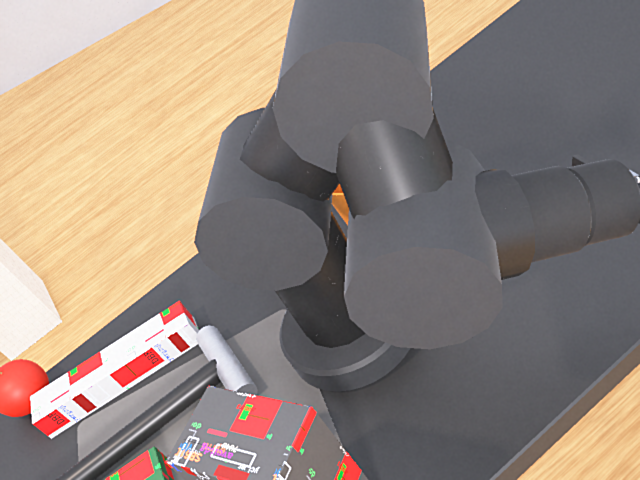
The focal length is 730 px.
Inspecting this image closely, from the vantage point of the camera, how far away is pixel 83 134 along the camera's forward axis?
2.954 metres

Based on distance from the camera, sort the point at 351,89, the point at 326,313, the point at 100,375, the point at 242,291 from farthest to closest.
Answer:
the point at 242,291 → the point at 100,375 → the point at 326,313 → the point at 351,89

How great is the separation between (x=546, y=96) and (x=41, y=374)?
0.692m

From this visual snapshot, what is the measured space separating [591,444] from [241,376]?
0.765 m

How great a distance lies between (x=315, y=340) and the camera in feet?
2.318

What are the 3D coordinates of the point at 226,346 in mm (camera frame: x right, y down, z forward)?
(-101, 115, 786)

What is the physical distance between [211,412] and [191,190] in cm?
183.6

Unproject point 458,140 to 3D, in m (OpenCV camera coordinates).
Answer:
(0.171, -0.123, 0.899)

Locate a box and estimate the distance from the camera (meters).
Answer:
[114, 370], 0.813 meters

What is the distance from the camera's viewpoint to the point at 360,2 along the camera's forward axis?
487mm

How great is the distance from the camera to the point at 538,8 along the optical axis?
1.028m

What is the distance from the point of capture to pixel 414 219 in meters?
0.477

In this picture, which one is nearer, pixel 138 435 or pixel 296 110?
pixel 296 110

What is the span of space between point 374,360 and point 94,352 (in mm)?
403

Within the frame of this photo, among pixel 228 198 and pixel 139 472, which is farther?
pixel 139 472

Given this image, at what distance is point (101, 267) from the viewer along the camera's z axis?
7.317 ft

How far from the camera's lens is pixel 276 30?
2883 millimetres

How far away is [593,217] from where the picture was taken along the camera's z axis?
1.755 feet
